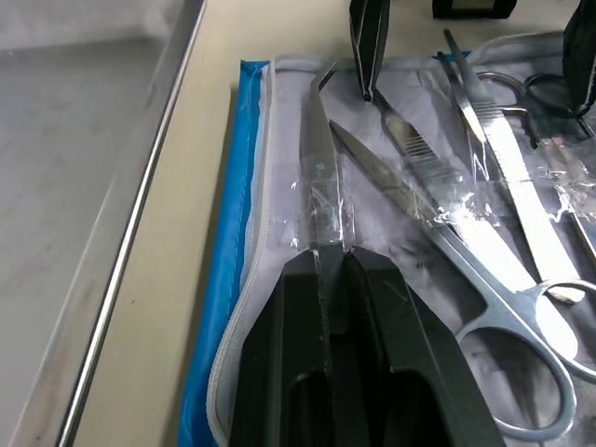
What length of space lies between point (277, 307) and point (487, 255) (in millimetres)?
62

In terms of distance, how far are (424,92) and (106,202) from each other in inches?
5.22

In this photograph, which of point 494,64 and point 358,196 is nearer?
point 358,196

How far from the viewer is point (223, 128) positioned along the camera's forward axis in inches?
6.17

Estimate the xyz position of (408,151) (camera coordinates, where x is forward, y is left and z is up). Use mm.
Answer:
(125, -37, 24)

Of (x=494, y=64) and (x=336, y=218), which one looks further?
(x=494, y=64)

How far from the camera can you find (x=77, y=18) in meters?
0.222

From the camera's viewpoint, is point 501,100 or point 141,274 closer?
point 141,274

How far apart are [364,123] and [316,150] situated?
2.7cm

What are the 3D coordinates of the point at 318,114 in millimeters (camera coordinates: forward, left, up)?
(142, -7, 42)

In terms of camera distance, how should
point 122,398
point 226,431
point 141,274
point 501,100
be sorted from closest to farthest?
point 226,431 < point 122,398 < point 141,274 < point 501,100

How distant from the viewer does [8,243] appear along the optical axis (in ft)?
0.452

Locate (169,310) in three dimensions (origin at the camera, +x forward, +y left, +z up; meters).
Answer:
(0.110, 0.039, -0.026)

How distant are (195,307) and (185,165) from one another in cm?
6.4

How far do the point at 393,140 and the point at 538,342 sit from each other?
0.077 metres

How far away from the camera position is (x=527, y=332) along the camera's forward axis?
8.4 centimetres

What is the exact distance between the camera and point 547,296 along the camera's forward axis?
9.4 cm

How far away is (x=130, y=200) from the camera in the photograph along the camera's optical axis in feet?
0.454

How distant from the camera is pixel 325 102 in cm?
15.0

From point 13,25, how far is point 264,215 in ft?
0.768

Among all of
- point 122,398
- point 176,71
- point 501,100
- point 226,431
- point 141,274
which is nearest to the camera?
point 226,431

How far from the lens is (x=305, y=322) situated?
65mm

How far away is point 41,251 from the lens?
13.3 centimetres
